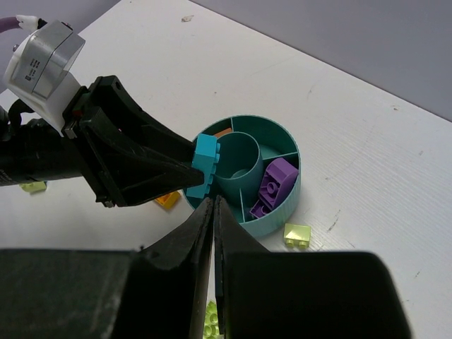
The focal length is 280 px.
Q1. To reach the small cyan studded plastic brick at (205, 162) starting at the lime green brick at (297, 235), which would be the wrong way to move in the image, right or left?
A1. right

Q2. Is it accurate to tell a viewer of this photo that the lime green brick at (297, 235) sits on the left side of the small cyan studded plastic brick at (205, 162)?
A2. no

